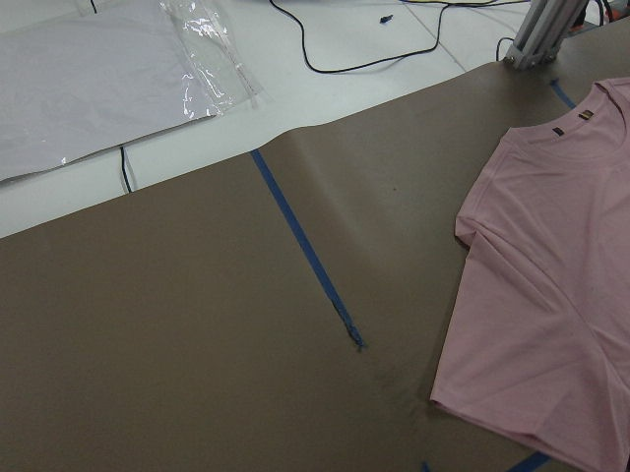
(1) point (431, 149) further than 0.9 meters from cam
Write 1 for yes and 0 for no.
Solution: 0
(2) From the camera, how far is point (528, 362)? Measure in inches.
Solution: about 16.6 inches
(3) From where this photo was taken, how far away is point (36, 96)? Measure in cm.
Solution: about 67.8 centimeters
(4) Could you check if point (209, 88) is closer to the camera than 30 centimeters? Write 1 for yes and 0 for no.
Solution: 0
